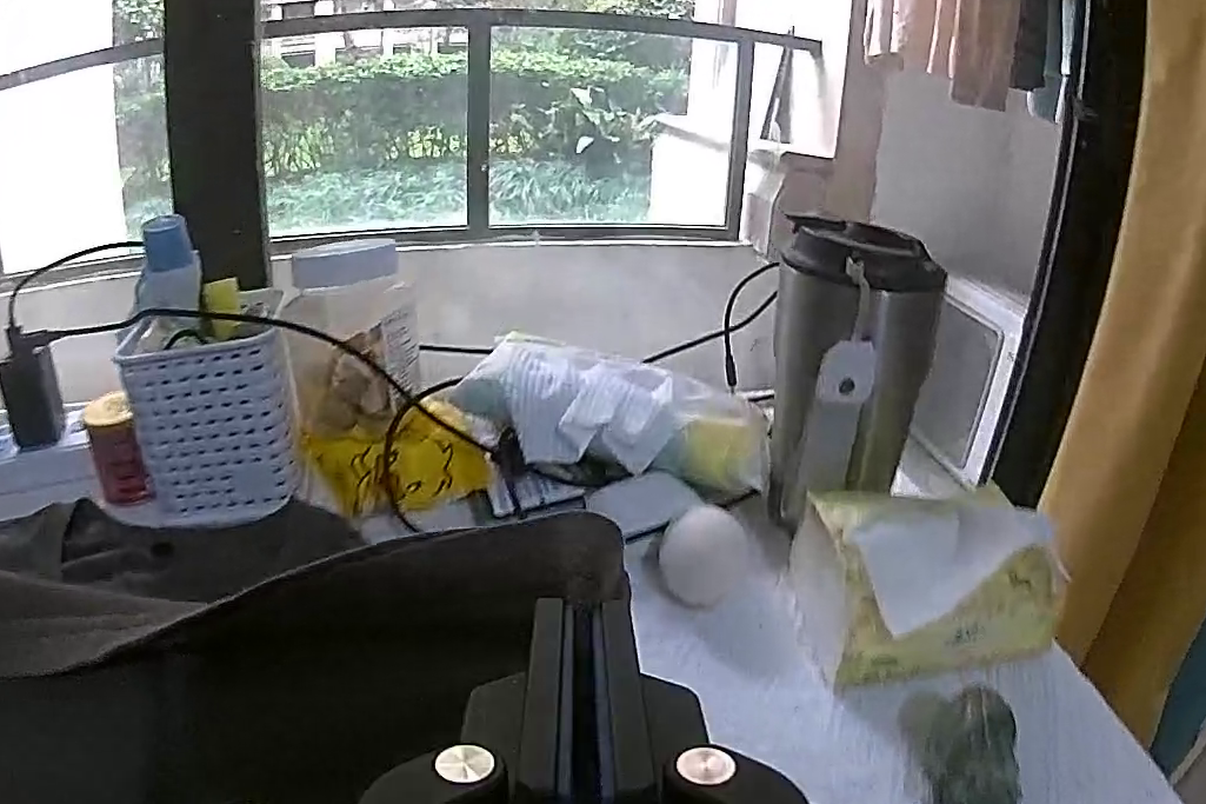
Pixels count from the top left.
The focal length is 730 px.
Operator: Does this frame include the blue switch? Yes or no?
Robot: No
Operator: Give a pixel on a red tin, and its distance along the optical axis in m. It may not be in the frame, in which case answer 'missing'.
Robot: column 120, row 450, 0.385m
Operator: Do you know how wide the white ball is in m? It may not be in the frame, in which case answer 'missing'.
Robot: 0.047
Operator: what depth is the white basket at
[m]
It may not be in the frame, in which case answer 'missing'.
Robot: 0.362
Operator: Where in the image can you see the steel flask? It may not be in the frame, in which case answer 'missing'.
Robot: column 855, row 379
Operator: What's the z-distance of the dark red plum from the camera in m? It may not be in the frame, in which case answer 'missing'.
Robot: missing
